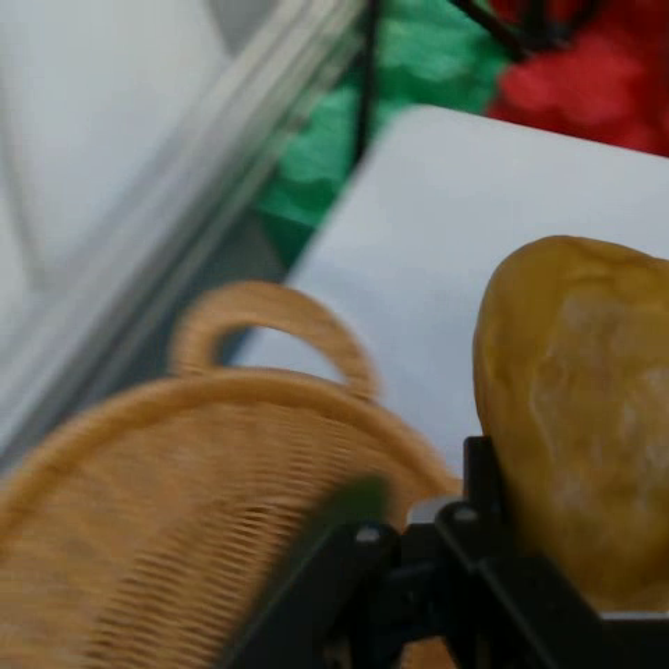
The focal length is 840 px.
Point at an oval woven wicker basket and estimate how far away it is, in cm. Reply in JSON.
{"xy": [149, 516], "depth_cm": 44.7}
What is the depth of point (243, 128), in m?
0.707
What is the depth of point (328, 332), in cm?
39.7
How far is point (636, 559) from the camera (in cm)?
15.1
